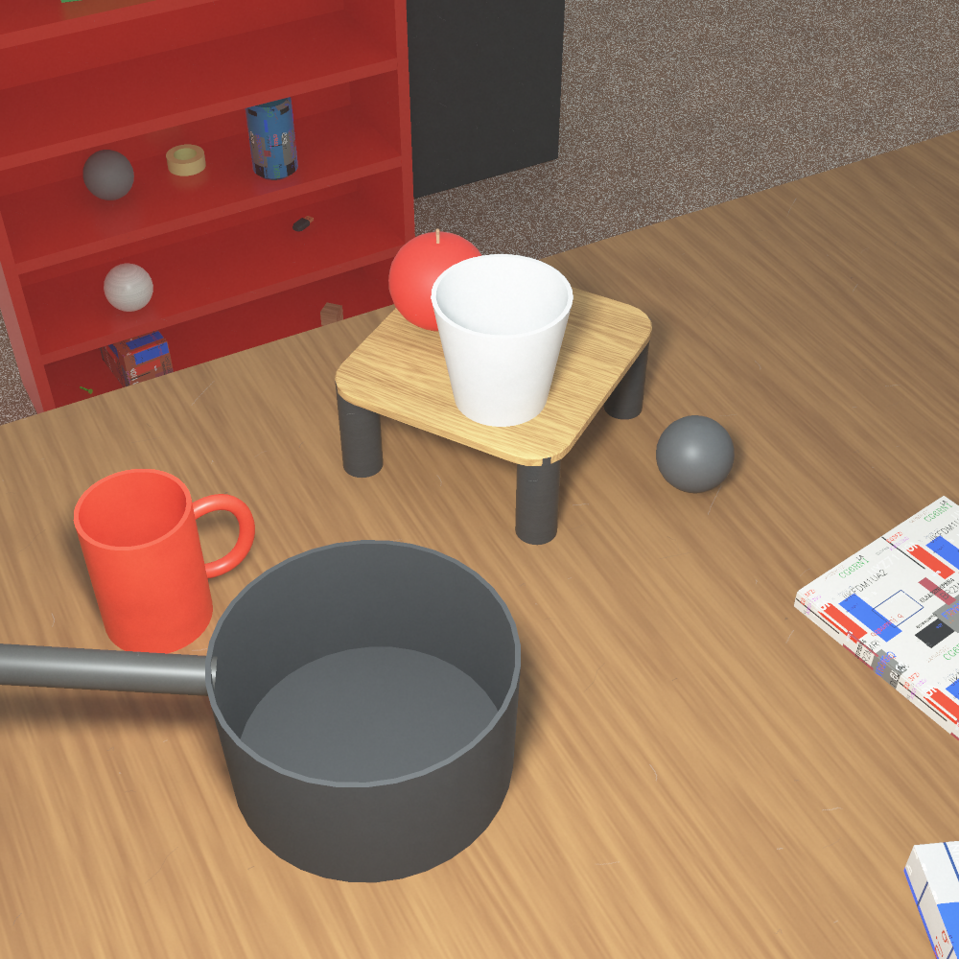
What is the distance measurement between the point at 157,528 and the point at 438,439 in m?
0.227

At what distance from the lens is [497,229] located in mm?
2368

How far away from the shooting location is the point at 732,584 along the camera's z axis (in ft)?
2.960

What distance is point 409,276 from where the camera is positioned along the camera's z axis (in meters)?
0.927

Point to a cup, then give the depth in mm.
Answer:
[501, 307], 910 mm

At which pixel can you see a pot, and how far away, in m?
[343, 704], 0.827 m

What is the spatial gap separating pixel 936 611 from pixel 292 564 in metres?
0.406

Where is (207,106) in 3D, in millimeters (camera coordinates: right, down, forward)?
(-347, -475, 1746)

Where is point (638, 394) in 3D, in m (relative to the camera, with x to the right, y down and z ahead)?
(0.117, -0.063, 1.008)

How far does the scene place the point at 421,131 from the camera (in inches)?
92.57

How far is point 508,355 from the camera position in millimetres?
839

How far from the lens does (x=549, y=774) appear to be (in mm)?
795

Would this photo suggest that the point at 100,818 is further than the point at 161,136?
No

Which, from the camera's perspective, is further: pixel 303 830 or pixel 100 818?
pixel 100 818

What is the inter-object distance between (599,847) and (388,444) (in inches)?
14.12

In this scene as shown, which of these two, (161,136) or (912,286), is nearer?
(912,286)

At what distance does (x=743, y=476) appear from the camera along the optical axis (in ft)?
3.206

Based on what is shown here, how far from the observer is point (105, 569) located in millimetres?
807

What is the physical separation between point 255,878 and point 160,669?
0.127 m
